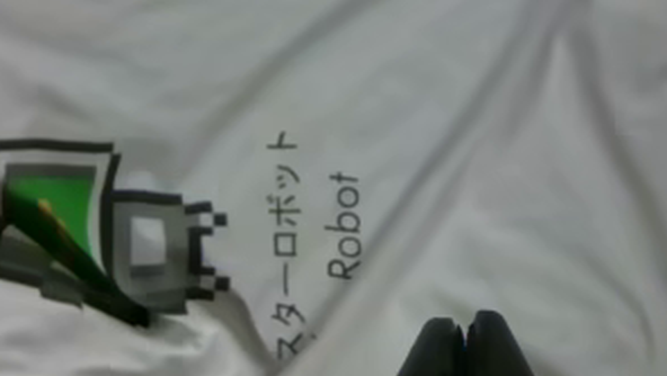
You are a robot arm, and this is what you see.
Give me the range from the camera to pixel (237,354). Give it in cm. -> 35.4
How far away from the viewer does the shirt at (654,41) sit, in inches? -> 11.2
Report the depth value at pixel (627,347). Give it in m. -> 0.297
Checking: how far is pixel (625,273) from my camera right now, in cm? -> 29.5
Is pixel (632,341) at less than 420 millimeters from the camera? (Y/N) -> Y
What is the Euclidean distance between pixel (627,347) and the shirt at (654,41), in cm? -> 12.9
